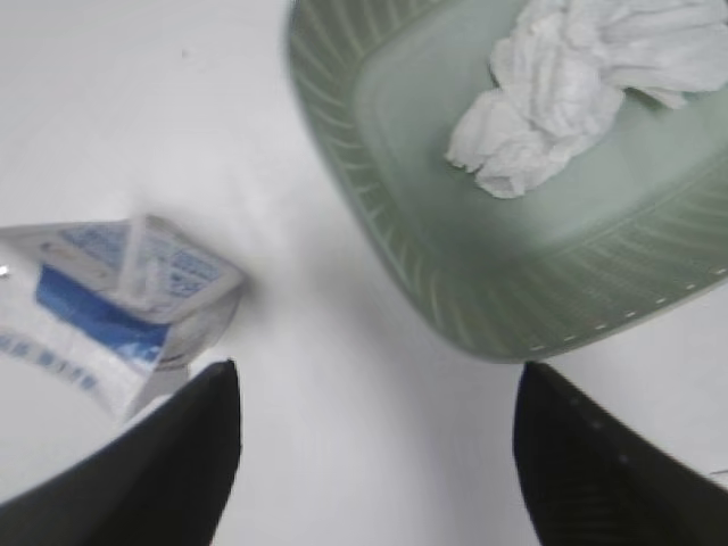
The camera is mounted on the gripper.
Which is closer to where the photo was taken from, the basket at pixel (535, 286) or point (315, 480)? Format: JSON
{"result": "basket at pixel (535, 286)"}
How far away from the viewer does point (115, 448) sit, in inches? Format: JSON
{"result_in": 3.3}
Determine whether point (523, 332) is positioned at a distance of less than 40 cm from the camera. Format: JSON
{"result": true}
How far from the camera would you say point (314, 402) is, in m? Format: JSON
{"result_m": 0.288}
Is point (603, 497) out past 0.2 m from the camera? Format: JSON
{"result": false}
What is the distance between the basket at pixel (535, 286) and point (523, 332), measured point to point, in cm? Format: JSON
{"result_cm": 4.5}
